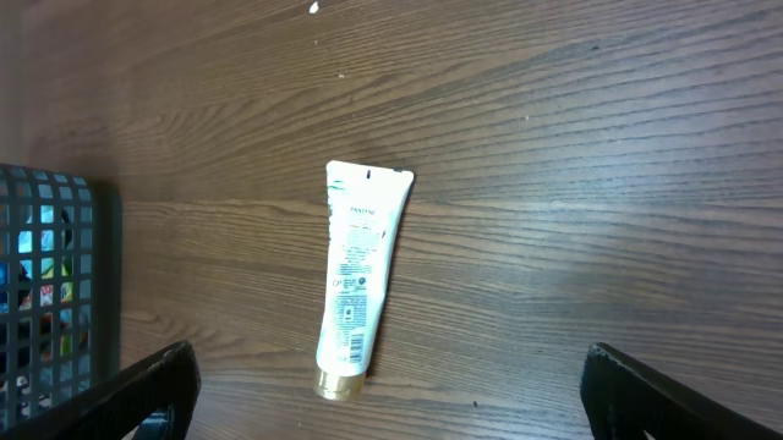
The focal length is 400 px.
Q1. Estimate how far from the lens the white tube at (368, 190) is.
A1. about 35.4cm

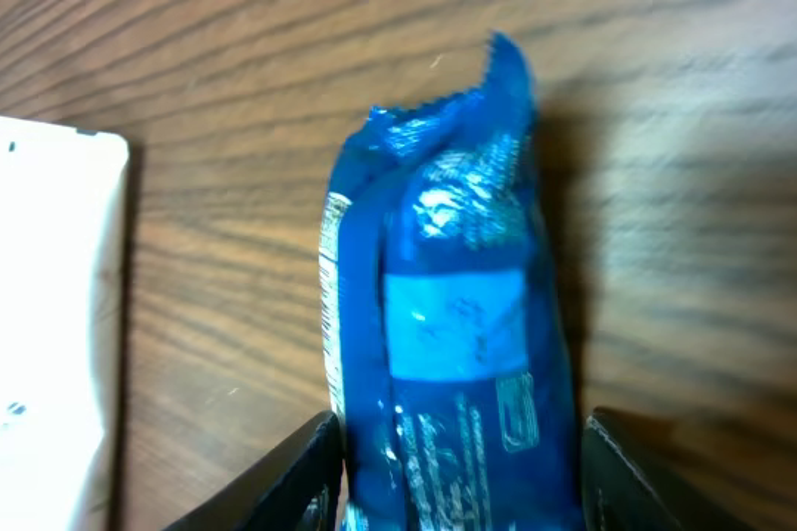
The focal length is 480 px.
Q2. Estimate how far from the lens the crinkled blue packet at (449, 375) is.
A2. about 7.8cm

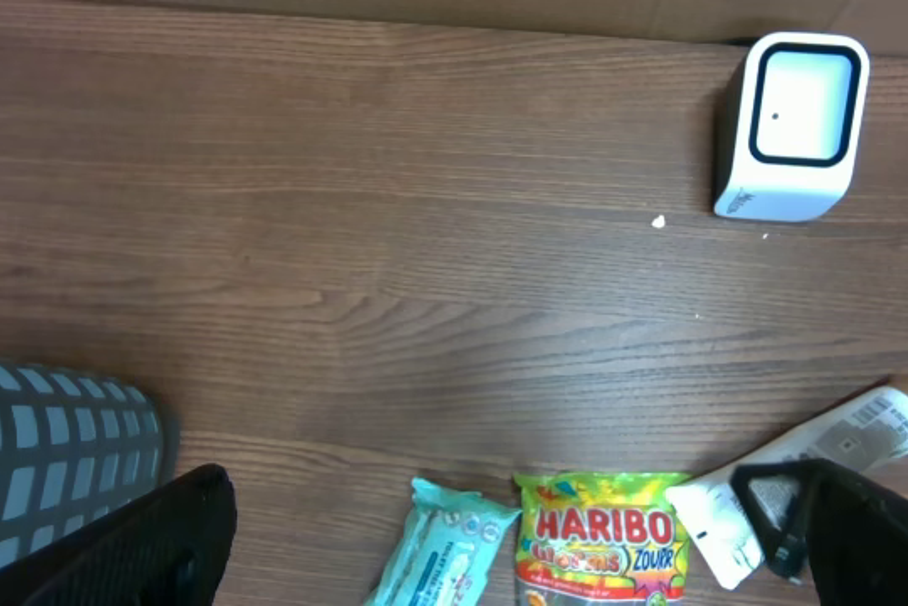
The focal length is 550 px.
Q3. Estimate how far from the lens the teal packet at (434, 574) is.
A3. about 38.9cm

